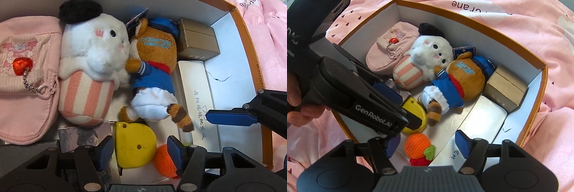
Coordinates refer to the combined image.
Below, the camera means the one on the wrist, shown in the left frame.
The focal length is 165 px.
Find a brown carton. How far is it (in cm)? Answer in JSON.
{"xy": [197, 44], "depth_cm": 19.4}
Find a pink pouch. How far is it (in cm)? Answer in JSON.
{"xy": [20, 76], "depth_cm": 10.8}
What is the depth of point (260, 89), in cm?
15.7
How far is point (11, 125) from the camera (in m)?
0.110
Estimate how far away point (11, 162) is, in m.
0.114
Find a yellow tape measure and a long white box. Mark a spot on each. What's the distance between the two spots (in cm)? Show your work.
Yellow tape measure: at (134, 143), depth ≈ 17.5 cm
Long white box: at (197, 98), depth ≈ 21.5 cm
Difference in the image plane ≈ 9.8 cm
Depth difference = 21.5 - 17.5 = 4.0 cm
Distance = √(difference in the image plane² + depth difference²) = √(9.8² + 4.0²) = 10.6 cm
